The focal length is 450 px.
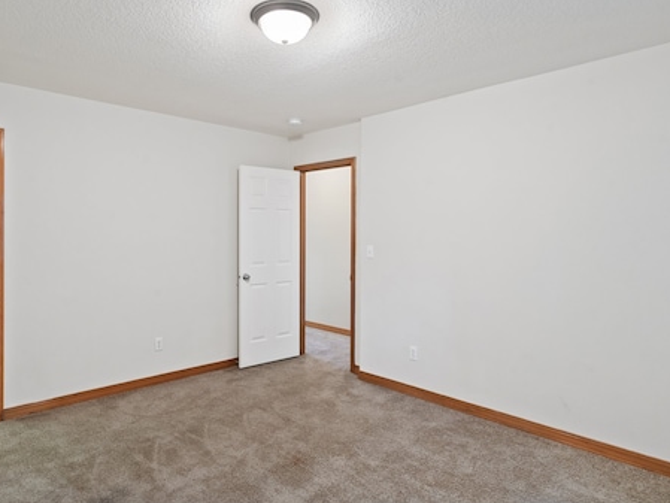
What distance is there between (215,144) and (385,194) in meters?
1.76

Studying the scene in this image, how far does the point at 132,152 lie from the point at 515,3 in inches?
121

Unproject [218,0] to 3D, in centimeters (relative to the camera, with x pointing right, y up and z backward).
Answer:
(-55, 117, -201)

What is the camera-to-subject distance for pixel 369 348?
13.9ft

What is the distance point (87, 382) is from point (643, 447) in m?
3.88

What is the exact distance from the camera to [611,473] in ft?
9.00

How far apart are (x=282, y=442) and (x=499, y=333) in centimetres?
173

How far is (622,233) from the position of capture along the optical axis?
286 centimetres

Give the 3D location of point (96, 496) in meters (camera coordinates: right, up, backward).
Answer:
(-1.24, -1.27, -2.24)

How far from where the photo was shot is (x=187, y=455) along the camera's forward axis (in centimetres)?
269

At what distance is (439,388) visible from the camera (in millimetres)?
3745

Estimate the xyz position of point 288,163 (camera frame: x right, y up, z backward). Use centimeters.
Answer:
(-55, 102, -508)

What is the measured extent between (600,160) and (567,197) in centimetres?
29

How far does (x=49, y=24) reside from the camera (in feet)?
7.08

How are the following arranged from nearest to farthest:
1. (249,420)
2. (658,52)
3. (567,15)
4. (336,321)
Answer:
1. (567,15)
2. (658,52)
3. (249,420)
4. (336,321)

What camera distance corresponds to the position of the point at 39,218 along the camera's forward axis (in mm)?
3215

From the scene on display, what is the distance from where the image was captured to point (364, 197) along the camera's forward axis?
13.9 ft

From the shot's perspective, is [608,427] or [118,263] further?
[118,263]

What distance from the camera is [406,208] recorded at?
3.92 m

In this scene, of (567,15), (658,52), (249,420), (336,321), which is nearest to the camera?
(567,15)

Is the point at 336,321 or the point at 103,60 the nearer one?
the point at 103,60

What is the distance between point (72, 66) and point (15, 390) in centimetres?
236

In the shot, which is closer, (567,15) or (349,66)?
(567,15)
